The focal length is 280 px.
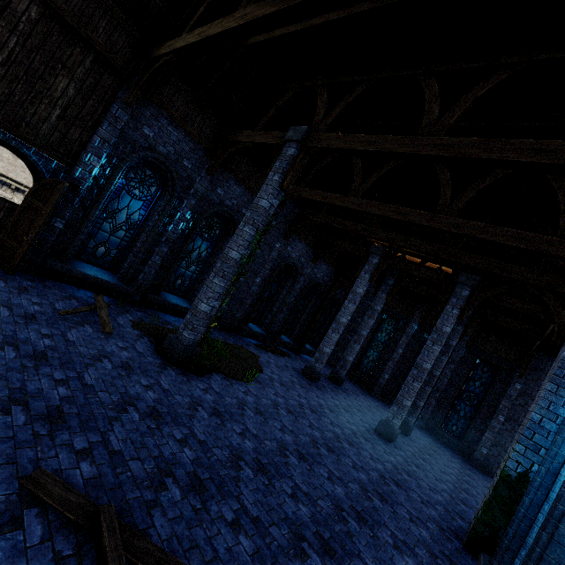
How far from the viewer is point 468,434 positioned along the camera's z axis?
15.7m

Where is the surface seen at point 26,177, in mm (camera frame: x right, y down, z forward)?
(-19873, -8175, 21891)

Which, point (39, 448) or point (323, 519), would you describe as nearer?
point (39, 448)

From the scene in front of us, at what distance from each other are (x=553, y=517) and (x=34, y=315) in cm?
909

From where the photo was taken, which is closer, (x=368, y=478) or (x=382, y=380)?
(x=368, y=478)

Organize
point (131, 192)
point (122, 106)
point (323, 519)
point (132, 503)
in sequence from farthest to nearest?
point (131, 192) > point (122, 106) > point (323, 519) > point (132, 503)

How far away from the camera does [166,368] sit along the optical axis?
6.74 meters

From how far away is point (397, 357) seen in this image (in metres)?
18.9

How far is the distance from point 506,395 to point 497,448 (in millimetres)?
2810

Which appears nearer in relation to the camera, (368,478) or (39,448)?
(39,448)

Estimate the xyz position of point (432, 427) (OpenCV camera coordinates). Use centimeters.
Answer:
(883, 857, 1667)

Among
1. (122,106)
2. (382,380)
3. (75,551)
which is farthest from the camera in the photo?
(382,380)

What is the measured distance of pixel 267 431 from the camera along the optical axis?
21.3 ft

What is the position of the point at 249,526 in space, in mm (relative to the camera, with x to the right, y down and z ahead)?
(-441, 3250, 3762)

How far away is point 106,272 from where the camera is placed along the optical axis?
923 cm

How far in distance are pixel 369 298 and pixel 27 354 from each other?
65.5ft

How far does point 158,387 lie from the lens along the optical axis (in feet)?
18.9

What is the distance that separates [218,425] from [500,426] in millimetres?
16644

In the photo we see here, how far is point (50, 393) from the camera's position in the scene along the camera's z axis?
161 inches

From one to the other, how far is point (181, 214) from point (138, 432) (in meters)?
7.43

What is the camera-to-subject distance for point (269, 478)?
4.92 m

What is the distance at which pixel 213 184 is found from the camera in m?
10.4

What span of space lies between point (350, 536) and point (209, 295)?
559 cm
